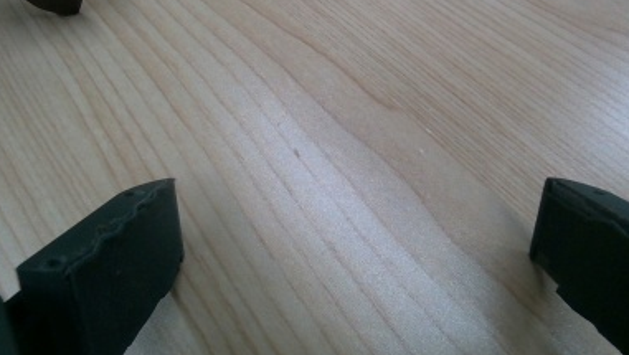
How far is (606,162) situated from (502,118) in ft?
0.106

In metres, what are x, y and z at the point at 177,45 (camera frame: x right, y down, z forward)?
(-0.049, -0.048, 0.130)

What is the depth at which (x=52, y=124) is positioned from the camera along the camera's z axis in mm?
117

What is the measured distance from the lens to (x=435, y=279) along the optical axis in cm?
9.2

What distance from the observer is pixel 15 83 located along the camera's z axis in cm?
12.5

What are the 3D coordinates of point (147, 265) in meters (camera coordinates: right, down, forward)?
(-0.032, 0.017, 0.070)

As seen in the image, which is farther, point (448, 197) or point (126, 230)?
point (448, 197)

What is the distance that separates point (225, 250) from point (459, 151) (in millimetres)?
74

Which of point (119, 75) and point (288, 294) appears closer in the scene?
point (288, 294)

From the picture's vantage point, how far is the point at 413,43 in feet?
0.415

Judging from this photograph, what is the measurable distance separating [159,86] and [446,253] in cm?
10.5

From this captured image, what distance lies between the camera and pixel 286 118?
115 mm

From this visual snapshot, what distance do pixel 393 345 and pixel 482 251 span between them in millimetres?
34

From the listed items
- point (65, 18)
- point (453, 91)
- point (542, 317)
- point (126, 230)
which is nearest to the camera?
point (126, 230)

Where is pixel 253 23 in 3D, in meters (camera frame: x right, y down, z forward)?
(-0.023, -0.057, 0.133)

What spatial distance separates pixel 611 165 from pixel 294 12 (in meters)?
0.117

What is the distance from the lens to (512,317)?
8.7 cm

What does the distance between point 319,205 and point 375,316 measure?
32mm

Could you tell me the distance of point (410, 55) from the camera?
12.4cm

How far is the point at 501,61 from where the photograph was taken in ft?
0.400

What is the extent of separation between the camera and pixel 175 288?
94 mm

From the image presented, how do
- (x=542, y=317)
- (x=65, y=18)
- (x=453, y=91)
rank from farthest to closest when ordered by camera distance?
1. (x=65, y=18)
2. (x=453, y=91)
3. (x=542, y=317)
